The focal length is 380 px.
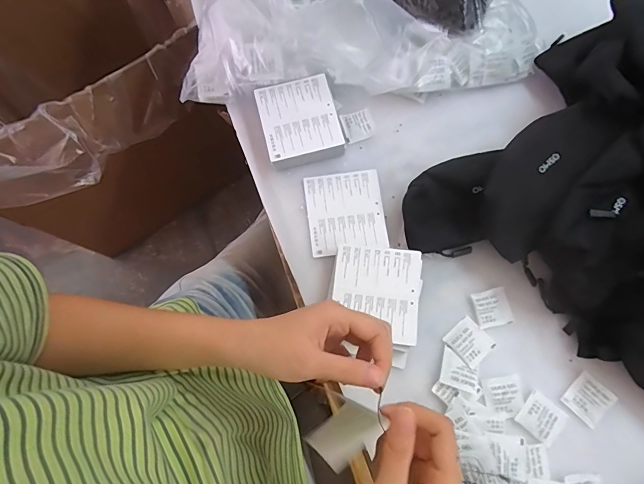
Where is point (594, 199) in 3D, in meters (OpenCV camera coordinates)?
(0.269, -0.042, 0.378)

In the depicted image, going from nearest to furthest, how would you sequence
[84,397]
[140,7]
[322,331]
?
1. [84,397]
2. [322,331]
3. [140,7]

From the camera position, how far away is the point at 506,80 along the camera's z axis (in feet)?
1.605

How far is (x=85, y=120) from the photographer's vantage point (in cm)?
73.0

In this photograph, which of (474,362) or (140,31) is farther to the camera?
(140,31)

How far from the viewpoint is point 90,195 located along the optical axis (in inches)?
36.60

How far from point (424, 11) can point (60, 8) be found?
3.393 ft

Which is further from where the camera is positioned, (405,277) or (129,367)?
(405,277)

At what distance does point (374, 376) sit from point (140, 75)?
28.85 inches

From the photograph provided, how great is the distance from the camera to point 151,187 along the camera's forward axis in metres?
1.003

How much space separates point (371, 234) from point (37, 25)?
45.46 inches

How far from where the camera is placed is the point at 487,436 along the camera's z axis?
1.248 feet

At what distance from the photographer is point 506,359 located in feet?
1.330

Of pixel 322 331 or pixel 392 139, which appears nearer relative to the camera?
pixel 322 331

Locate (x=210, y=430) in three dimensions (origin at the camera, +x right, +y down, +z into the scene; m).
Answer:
(-0.097, 0.163, 0.332)

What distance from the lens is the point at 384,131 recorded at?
48.7cm

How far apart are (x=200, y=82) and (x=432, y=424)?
44.8 centimetres

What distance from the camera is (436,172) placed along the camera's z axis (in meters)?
0.434

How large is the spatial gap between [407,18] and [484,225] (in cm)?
27.2

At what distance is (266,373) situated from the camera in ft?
0.936

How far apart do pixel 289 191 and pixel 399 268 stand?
164 millimetres

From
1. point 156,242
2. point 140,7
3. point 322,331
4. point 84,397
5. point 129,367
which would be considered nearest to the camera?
point 84,397

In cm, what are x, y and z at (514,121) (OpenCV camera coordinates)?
(24.6, -15.3, 48.9)
